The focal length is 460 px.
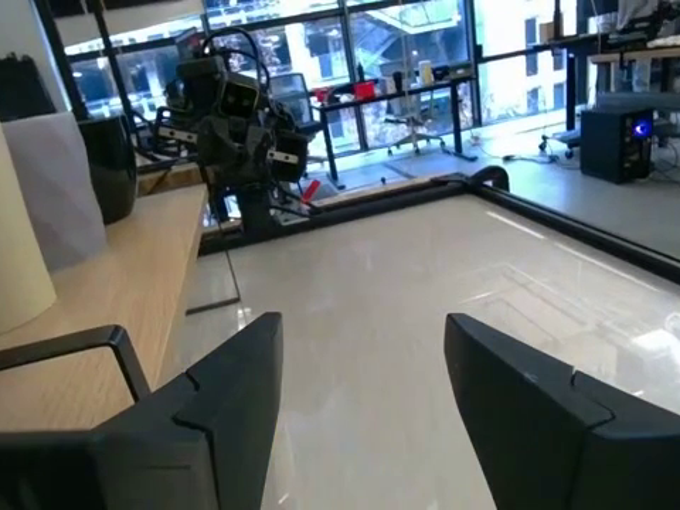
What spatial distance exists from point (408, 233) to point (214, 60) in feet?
1.116

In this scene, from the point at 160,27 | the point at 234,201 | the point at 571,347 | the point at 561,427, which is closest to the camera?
the point at 561,427

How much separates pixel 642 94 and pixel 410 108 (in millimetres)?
2044

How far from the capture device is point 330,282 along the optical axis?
0.559 metres

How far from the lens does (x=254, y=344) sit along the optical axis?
0.286 ft

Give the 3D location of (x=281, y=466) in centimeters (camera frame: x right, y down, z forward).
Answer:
(-4.0, 14.4, 31.0)

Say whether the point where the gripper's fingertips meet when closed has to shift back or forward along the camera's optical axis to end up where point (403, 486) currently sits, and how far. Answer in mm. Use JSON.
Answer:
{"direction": "forward", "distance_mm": 173}

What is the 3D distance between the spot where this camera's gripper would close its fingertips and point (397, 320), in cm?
35.3

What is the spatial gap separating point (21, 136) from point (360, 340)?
305 mm

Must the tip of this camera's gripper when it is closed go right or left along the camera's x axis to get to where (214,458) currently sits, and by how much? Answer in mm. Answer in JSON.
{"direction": "left", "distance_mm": 26}

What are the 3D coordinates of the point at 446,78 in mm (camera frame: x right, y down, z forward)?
(1065, -1758, 4591)

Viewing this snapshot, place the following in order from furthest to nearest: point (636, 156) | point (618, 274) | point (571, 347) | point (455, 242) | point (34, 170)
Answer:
point (636, 156) → point (455, 242) → point (618, 274) → point (571, 347) → point (34, 170)

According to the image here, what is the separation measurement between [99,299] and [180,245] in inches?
3.06

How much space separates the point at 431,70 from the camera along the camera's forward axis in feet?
14.917

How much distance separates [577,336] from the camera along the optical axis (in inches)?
15.31

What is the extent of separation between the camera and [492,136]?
481.3cm

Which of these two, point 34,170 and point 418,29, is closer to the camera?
point 34,170

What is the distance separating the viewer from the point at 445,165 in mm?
4355

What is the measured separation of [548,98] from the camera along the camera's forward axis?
4.688m

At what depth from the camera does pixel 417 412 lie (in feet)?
1.104

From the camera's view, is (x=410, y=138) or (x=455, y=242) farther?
(x=410, y=138)

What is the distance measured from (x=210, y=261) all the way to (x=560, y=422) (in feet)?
2.198

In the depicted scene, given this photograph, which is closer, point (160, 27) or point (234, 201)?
point (234, 201)

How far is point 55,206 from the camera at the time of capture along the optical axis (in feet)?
0.961

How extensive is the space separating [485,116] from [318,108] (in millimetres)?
1740

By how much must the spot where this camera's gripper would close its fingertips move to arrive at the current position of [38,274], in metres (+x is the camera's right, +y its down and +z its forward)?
(-0.174, -0.008, 0.138)

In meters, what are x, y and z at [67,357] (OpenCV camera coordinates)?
(-0.117, 0.044, 0.194)
